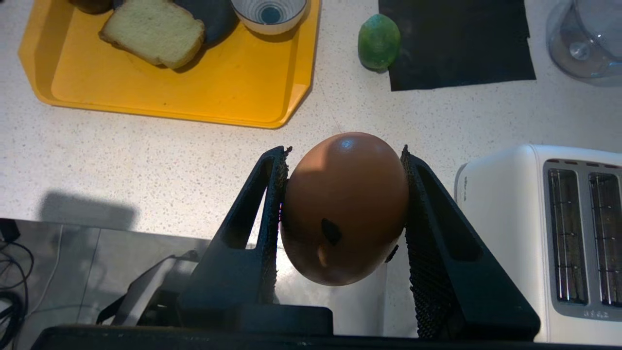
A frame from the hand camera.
Q1. I'd like the distance from the camera to the surface at (327,71). Tell me briefly.
A1. Somewhere near 0.486 m.

Q2. distance from the surface at (43,319) to the surface at (153,202)? Tell me briefly.
A2. It comes to 1.132 m.

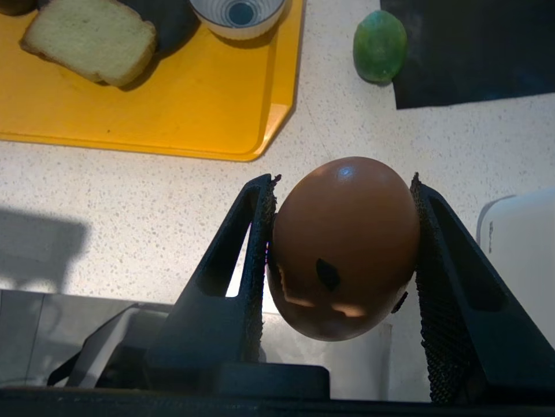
Q3. I'd like the distance from the camera to the yellow tray located at (165,116). Tell me briefly.
A3. Somewhere near 0.452 m.

Q4. distance from the surface at (550,86) to the yellow tray located at (165,116)? Tell me briefly.
A4. It comes to 0.479 m.

